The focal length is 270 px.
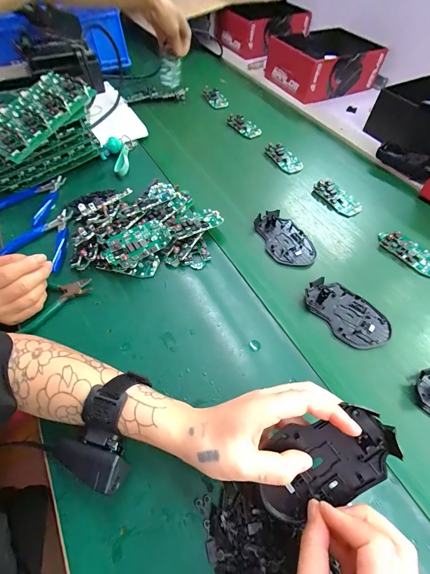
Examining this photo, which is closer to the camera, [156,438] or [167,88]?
[156,438]

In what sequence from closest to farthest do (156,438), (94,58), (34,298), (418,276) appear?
1. (156,438)
2. (34,298)
3. (418,276)
4. (94,58)

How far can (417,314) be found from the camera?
14.61 inches

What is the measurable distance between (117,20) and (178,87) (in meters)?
0.23

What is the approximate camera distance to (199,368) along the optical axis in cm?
33.1

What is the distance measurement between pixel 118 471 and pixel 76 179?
1.663 ft

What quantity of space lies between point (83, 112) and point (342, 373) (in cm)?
58.0

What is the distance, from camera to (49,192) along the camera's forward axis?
0.51m

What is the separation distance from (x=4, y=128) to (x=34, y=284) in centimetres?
30.1

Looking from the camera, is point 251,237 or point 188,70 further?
point 188,70

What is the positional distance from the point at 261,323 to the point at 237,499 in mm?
189

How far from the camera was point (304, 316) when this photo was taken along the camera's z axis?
37.9 centimetres

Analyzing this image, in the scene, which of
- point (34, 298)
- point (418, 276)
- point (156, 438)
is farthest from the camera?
point (418, 276)

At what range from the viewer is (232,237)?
1.515 ft

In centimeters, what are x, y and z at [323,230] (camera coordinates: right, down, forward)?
(18.3, -9.6, 46.2)

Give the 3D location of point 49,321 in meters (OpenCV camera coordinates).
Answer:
(-0.221, 0.046, 0.364)

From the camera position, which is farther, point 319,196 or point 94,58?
point 94,58

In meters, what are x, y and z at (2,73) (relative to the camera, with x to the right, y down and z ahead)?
(-0.430, -0.430, 0.552)

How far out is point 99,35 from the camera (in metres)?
0.61

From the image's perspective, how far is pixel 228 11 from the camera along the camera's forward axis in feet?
2.83

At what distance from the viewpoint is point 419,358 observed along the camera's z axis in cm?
33.8

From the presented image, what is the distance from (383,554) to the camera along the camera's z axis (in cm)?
17.3

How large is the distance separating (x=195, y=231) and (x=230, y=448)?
0.29 m
